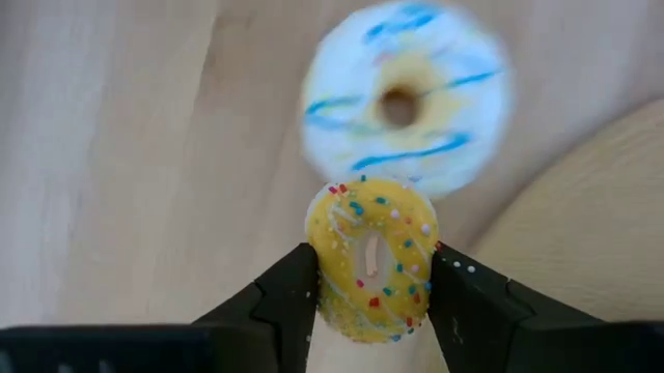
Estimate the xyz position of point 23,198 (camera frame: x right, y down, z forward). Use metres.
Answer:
(-0.165, 0.004, 0.176)

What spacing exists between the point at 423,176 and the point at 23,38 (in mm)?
207

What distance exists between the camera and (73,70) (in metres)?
0.17

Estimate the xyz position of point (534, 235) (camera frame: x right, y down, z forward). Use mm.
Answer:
(94, 21, 157)

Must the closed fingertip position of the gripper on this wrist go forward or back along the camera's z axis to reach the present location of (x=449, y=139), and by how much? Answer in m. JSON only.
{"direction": "forward", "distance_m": 0.024}

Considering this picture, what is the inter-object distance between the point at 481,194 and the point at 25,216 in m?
0.23

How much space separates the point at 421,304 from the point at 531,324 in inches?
1.69

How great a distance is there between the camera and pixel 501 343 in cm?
6.1

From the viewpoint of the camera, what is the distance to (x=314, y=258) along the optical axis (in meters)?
0.09

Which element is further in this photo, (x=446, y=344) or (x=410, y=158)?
(x=410, y=158)

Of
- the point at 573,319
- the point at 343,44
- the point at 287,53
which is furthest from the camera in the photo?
the point at 287,53

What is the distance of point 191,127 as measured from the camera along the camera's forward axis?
167 millimetres

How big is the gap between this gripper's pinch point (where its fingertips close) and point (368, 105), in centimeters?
5.6

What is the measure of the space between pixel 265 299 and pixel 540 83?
0.16 meters

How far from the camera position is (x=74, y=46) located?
16.6cm

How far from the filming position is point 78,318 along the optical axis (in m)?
0.18

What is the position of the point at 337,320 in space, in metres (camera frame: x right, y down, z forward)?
(0.001, 0.040, 0.102)

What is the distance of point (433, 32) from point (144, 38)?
0.451 ft

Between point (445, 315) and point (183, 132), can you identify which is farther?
point (183, 132)

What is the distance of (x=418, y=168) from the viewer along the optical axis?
0.440 feet

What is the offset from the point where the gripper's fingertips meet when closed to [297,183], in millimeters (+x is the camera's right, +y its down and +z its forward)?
(-29, -22, 57)

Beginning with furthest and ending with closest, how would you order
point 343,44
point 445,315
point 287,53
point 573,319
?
point 287,53 > point 343,44 > point 445,315 > point 573,319

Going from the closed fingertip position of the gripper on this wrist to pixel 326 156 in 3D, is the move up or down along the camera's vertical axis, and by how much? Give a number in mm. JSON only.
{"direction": "up", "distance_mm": 33}

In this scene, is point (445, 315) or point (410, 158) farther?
point (410, 158)

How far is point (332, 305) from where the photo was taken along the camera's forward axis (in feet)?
0.33

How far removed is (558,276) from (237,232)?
157 mm

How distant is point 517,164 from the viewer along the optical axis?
157 millimetres
